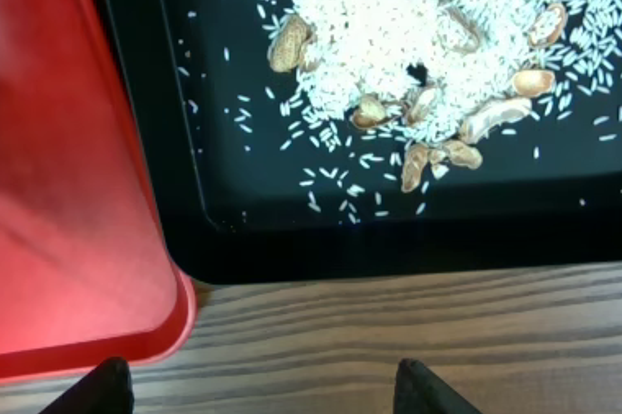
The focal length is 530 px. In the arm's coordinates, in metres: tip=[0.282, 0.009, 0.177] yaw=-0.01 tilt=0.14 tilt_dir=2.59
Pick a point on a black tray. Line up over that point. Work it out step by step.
Black tray: at (508, 220)
Where the gripper would land: (306, 131)
Error right in the image ≈ 0.102 m
Error up in the image ≈ -0.040 m
Image right, in the arm's axes = (cos(yaw), sin(yaw)) = (cos(-0.01), sin(-0.01)) = (1.000, -0.010)
Image up, in the arm's axes = (-sin(yaw), cos(yaw)) = (0.010, 1.000)
Move = error right × image right + error up × image up = 0.102 × (1.000, -0.010) + (-0.040) × (0.010, 1.000) = (0.102, -0.041) m
Goal = tip + move = (0.282, 0.009) + (0.102, -0.041) = (0.384, -0.032) m
Length of the move = √(0.102² + (-0.041)²) = 0.110 m
Lined up before the move (within 0.02 m)? 0.110 ≥ 0.02, so no
